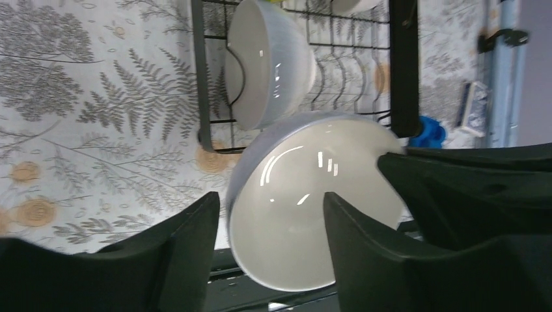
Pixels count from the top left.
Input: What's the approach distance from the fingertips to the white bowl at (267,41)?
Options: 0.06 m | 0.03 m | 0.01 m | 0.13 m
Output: 0.13 m
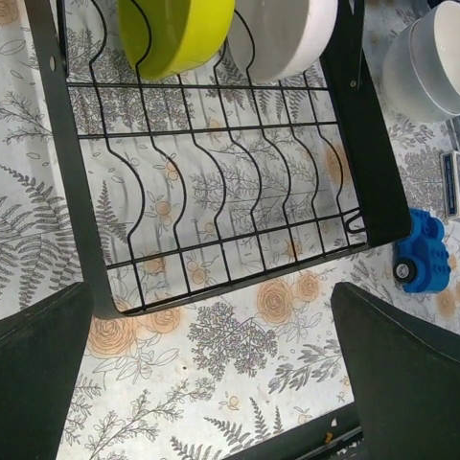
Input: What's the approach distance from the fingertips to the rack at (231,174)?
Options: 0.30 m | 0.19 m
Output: 0.19 m
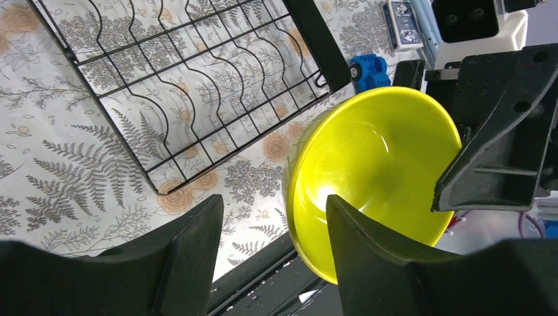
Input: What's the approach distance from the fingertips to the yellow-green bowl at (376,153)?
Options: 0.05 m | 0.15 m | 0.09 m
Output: 0.05 m
